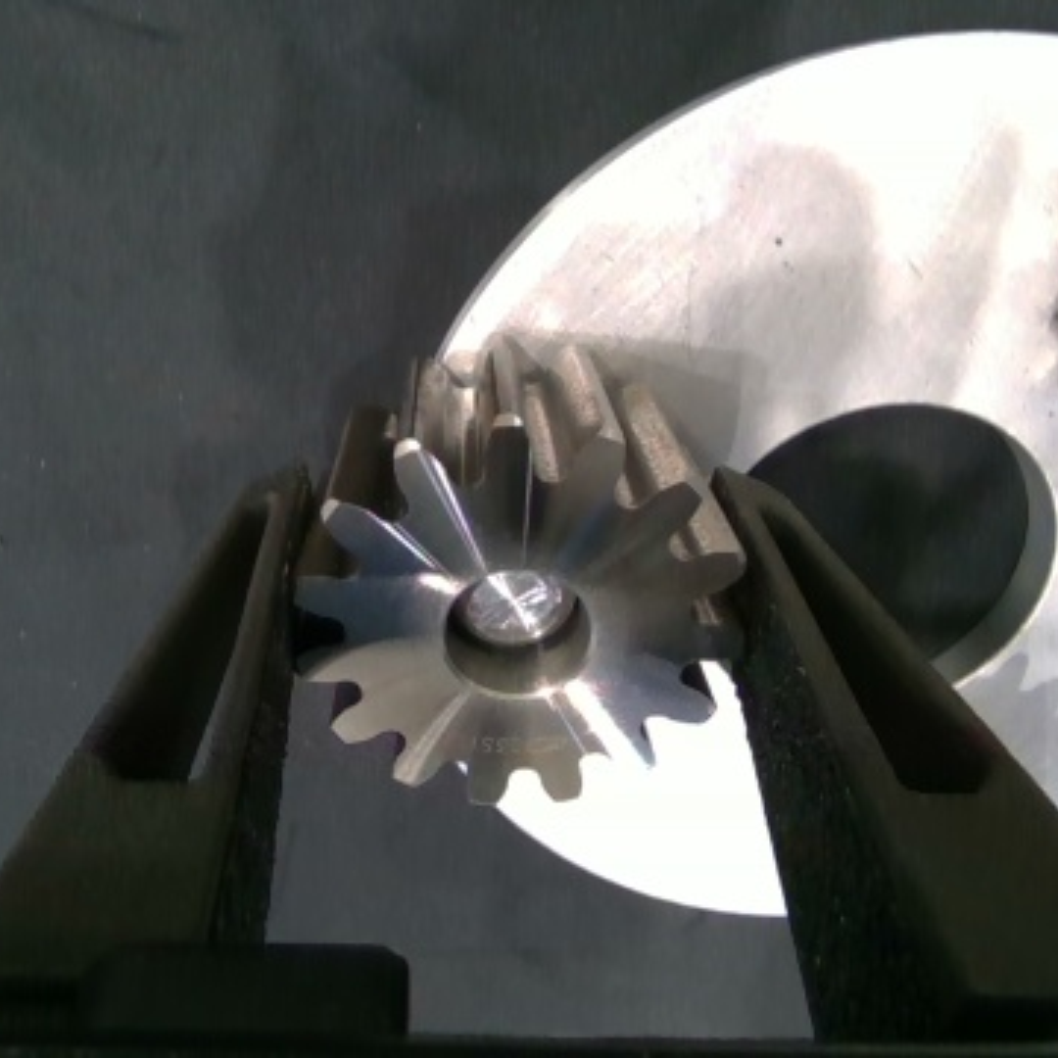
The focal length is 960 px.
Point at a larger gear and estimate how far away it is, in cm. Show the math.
Position in the image: (527, 615)
Opposite edges: (395, 777), (659, 413)
Size in pixels = sqrt((659 - 395)**2 + (777 - 413)**2) = 450 px
Actual size ~ 5.4 cm
Distance from the camera = focal length * actual size / size in pixels = 960 * 5.4 / 450 = 11.5 cm
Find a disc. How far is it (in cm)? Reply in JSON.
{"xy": [800, 263], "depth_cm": 11.6}
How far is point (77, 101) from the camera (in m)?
0.118
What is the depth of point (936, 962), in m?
0.065
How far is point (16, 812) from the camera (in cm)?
17.1
